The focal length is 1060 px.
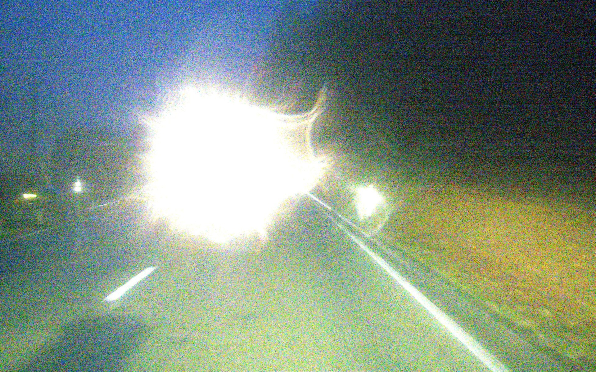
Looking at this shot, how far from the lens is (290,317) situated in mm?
11010

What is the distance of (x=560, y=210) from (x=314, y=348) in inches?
327

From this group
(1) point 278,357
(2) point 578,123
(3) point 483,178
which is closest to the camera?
(1) point 278,357

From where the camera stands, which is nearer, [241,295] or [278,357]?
[278,357]

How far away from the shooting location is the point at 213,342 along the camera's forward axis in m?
9.29

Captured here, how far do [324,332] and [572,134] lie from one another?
1430 centimetres

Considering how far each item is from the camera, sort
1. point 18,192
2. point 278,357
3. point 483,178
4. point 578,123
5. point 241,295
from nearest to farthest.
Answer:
point 278,357 < point 241,295 < point 578,123 < point 483,178 < point 18,192

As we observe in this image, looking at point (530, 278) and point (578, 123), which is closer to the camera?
point (530, 278)

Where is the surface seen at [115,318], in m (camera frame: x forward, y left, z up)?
(10.85, 1.84, -1.38)

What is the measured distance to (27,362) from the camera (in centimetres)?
834

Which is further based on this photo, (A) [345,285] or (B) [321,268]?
(B) [321,268]

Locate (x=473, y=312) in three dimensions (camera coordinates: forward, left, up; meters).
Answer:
(11.15, -1.86, -1.36)

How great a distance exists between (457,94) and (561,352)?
33142 millimetres

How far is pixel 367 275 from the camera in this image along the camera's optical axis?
49.9 ft

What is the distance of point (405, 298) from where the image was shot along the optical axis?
12626mm

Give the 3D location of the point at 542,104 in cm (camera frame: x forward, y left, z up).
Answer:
(3022, -701, 218)

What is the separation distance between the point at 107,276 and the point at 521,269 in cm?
561

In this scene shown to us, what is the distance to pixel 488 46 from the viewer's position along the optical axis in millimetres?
33800

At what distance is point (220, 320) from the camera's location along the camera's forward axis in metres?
10.6

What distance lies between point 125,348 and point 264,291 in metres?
4.81

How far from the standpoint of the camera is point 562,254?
13.5m

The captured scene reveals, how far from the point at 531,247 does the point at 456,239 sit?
15.3 feet

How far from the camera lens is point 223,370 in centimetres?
805
